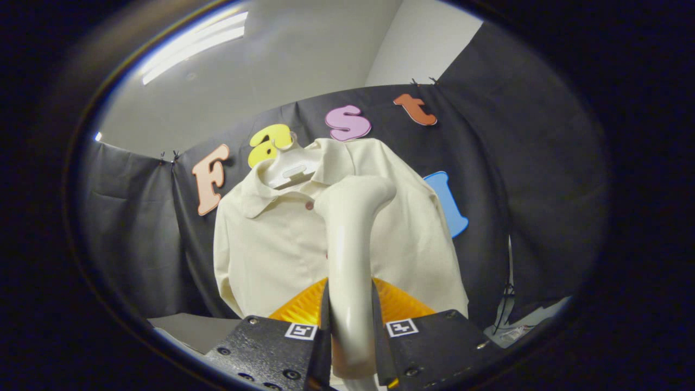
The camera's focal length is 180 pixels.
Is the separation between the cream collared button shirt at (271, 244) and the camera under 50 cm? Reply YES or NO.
YES

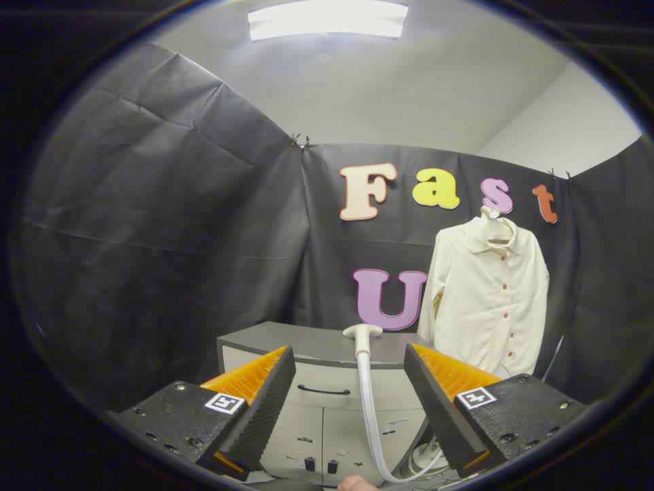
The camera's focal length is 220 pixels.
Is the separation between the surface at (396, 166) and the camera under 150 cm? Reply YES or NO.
YES

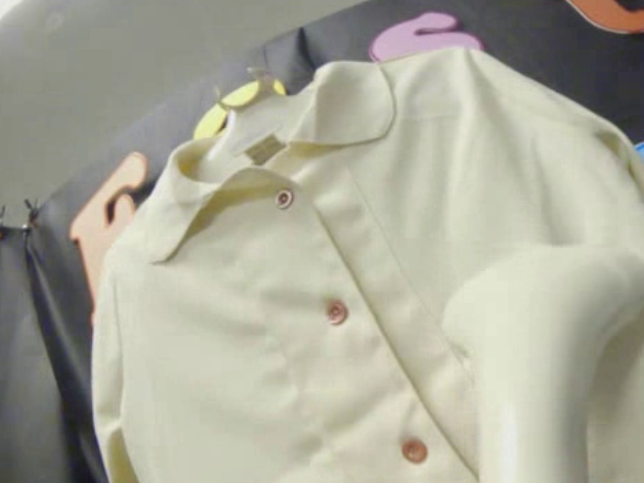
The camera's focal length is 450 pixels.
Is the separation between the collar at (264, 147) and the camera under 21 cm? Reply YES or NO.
NO

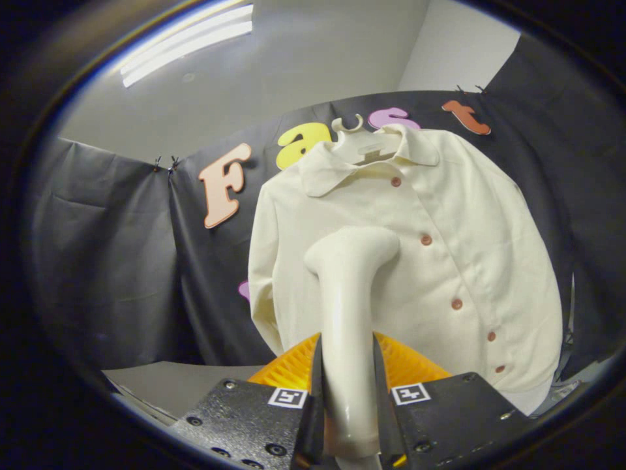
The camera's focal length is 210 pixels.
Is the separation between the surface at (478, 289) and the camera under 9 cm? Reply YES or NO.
NO

